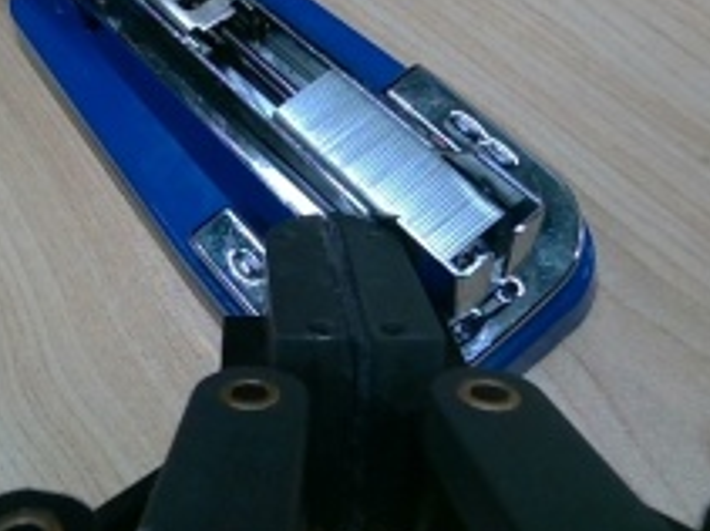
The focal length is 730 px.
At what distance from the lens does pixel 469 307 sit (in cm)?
11.1

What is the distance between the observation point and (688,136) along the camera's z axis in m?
0.14

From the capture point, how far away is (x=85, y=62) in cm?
14.5

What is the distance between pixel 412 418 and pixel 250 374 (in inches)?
0.71

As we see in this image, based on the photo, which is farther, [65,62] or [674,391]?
[65,62]

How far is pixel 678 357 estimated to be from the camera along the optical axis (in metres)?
0.13

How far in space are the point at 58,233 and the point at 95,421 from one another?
0.131 ft

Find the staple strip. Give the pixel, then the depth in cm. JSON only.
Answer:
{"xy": [385, 162], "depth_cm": 10.9}

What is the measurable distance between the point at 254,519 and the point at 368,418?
0.03m

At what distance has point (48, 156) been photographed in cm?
14.9

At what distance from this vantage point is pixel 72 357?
13.0 centimetres

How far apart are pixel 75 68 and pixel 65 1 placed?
1.5 centimetres

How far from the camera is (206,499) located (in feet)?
0.18

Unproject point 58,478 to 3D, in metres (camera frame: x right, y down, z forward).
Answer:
(-0.051, 0.037, 0.122)

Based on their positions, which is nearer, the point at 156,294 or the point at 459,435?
the point at 459,435

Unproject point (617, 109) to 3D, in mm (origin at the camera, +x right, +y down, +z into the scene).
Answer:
(50, -31, 148)

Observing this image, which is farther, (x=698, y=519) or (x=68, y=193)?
(x=68, y=193)

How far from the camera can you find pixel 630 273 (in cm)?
13.3
